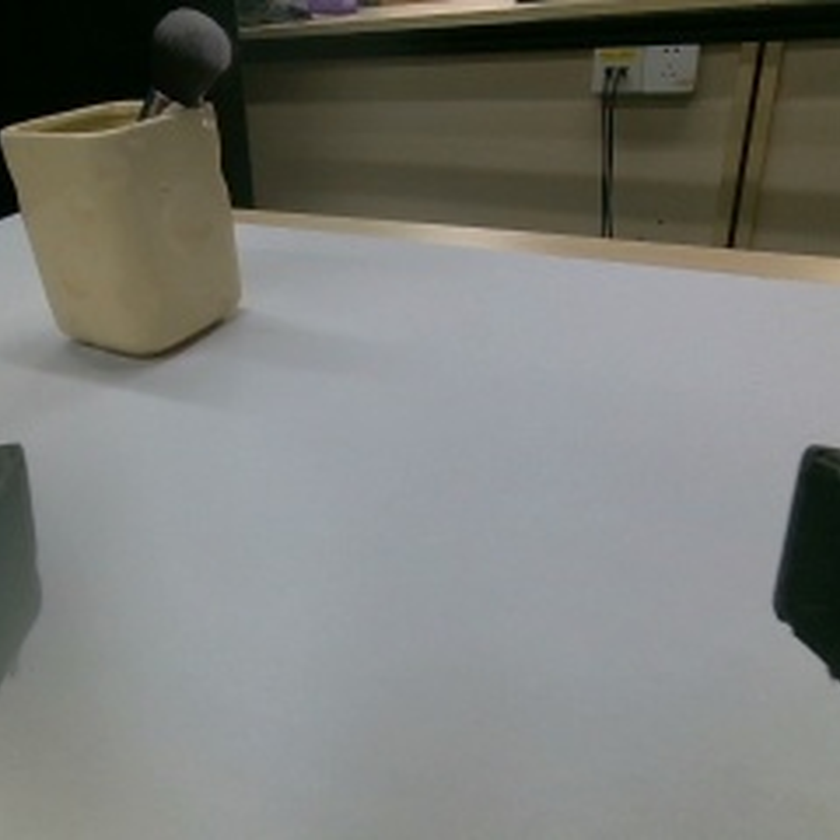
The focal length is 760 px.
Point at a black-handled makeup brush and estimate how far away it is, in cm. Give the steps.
Pixel: (190, 43)
Edges: (153, 61), (222, 73)
Apparent size = √((222 - 153)² + (73 - 61)²) = 70 px
Actual size ≈ 3.1 cm
Distance from the camera = focal length · actual size / apparent size = 760 · 3.1 / 70 = 33.7 cm
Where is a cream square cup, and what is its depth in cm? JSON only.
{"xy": [117, 176], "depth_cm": 32.8}
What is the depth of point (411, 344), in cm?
36.2
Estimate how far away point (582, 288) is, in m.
0.399
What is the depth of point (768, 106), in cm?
124.7
